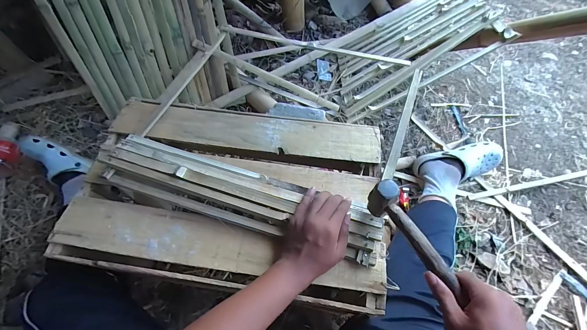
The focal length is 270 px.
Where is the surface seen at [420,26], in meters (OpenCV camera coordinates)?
(0.445, -0.486, 0.949)

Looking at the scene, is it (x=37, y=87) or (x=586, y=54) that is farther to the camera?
(x=586, y=54)

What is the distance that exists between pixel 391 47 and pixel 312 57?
0.939 feet

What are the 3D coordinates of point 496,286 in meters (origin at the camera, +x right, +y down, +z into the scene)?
(0.578, 0.346, 0.771)

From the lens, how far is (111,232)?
1.587 feet

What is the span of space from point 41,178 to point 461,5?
1438mm

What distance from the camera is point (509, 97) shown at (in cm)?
110.7

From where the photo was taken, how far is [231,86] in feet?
3.19

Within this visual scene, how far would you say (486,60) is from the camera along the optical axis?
1.20 metres

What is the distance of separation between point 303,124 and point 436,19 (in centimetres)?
69.5

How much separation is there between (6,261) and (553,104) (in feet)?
6.33

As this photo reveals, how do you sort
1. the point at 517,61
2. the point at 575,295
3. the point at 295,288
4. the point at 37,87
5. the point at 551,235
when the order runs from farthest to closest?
the point at 517,61 > the point at 37,87 > the point at 551,235 > the point at 575,295 > the point at 295,288

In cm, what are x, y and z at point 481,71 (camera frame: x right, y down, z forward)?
(81.1, -40.3, 116.8)

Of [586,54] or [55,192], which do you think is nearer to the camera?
[55,192]

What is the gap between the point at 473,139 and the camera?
3.255 feet

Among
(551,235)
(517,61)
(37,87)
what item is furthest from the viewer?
(517,61)

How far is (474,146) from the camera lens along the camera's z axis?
2.898 feet

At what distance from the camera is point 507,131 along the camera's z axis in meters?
1.04

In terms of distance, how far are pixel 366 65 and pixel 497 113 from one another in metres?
0.55

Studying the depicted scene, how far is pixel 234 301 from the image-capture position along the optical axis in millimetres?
368

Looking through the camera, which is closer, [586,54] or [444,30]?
[444,30]

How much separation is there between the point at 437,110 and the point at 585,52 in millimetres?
864

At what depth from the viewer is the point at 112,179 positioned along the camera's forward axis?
51.1 cm
